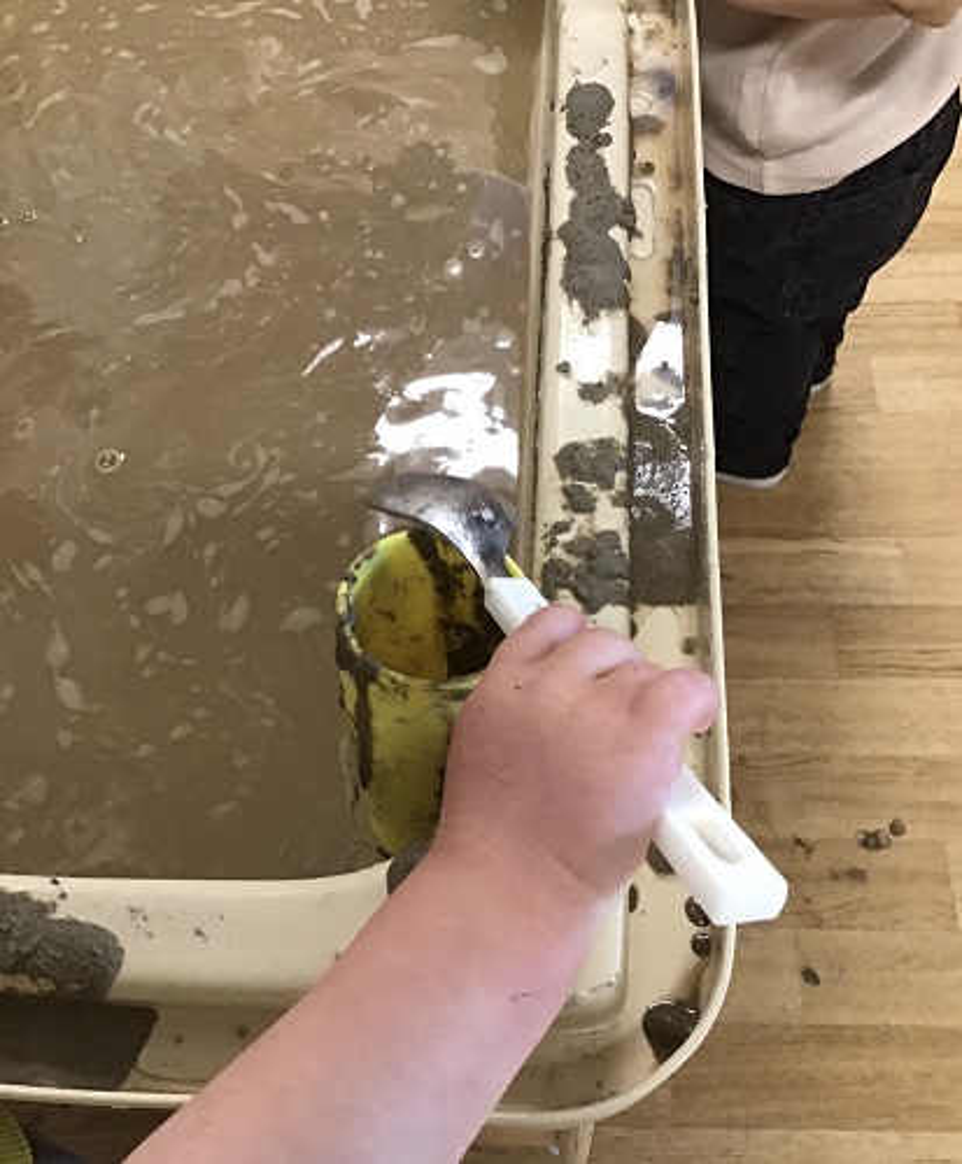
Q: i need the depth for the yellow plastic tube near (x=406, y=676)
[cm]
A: 70.5
